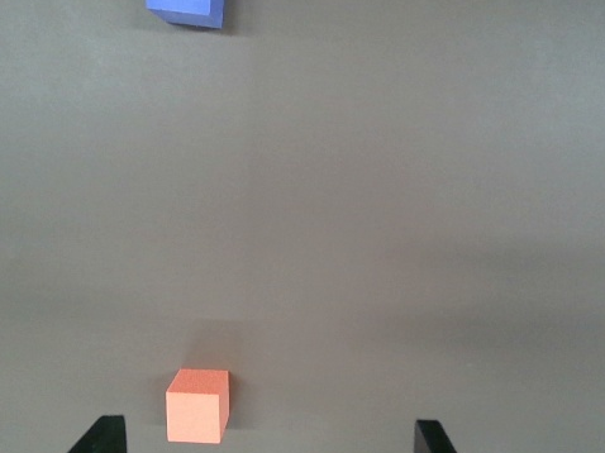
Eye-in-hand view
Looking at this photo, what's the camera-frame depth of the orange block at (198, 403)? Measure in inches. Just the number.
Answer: 21.8
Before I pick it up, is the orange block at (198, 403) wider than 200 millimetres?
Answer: nope
